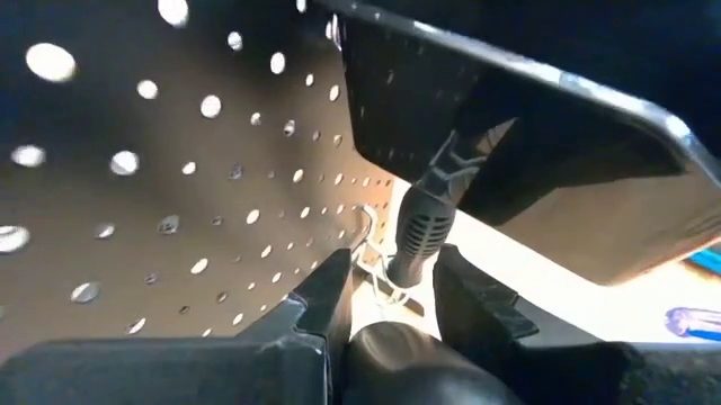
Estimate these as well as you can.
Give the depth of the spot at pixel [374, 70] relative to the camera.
about 3.8 inches
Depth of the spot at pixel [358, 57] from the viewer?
about 3.8 inches
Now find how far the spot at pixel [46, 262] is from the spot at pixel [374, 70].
about 3.5 inches
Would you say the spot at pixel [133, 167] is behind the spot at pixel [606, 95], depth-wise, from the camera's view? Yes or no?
yes
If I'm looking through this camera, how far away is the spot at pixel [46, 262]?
about 3.2 inches
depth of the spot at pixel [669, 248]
about 3.2 inches
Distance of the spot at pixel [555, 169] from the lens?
about 3.1 inches
